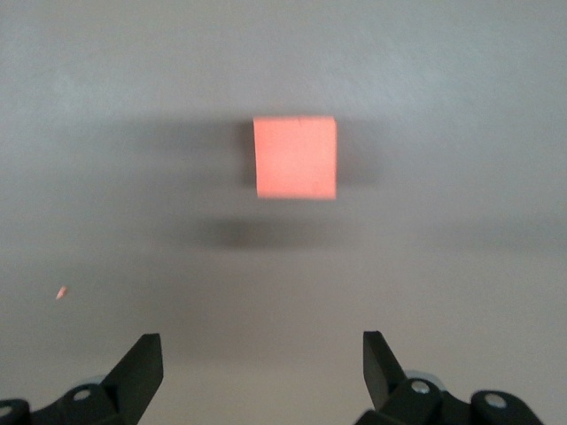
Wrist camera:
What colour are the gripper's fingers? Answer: The gripper's fingers are black.
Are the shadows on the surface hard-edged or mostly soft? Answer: The shadows are mostly soft and diffuse.
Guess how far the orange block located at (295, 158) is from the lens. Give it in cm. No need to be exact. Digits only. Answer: 27
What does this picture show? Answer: A reddish-orange block sits on a plain grey surface, with a tiny orange fragment off to the left and two black gripper fingers at the bottom edge.
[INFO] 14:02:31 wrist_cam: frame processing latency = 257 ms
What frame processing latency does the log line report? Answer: The log line reports a latency of 257 ms.
